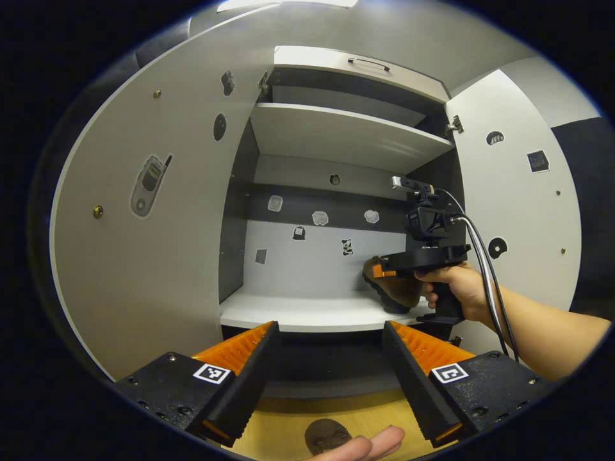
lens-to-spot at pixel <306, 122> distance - 38.7 cm
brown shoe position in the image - <393, 289>
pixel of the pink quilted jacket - no pink quilted jacket in this image
